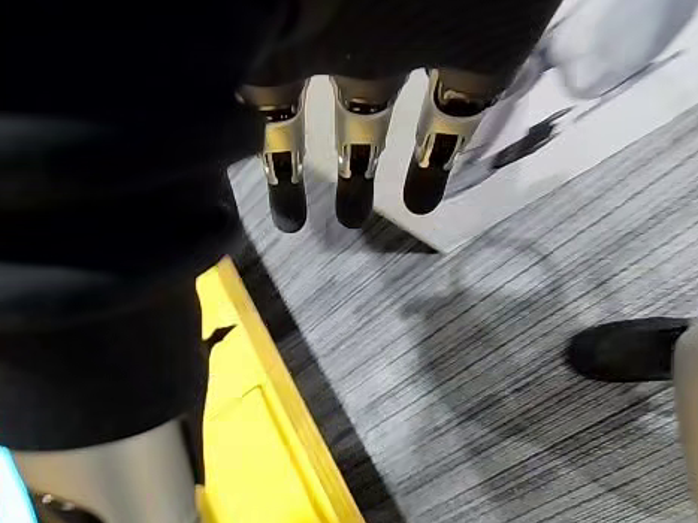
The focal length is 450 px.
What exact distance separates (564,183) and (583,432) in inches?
11.24

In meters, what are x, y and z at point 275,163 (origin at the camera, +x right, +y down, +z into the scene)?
(-0.024, -0.031, 0.144)

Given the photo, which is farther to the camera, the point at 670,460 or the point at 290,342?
the point at 290,342

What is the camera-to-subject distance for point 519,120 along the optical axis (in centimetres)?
37.3

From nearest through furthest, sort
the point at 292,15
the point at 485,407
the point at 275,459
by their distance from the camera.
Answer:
the point at 292,15
the point at 275,459
the point at 485,407

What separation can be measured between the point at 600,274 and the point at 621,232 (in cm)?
5.0

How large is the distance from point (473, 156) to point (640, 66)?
0.455ft

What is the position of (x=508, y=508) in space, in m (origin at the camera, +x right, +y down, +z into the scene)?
(0.192, 0.298, 0.528)

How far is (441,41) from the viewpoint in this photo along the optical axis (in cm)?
7.1

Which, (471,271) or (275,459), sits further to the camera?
(471,271)

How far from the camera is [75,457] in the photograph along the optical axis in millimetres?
60

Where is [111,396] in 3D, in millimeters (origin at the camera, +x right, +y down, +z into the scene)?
(-33, 18, 58)

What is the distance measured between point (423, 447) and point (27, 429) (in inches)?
22.95

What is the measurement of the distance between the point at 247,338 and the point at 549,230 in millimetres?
372

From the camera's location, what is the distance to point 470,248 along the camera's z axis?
57.9 centimetres

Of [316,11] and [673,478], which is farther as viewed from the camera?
[673,478]

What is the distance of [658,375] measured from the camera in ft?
1.509

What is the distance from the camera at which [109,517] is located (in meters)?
0.066

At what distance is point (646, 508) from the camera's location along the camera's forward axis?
47.5 cm

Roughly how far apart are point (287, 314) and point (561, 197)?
0.401m

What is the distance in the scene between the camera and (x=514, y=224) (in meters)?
0.560

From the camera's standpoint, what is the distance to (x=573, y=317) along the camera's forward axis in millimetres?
526

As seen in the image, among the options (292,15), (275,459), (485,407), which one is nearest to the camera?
(292,15)
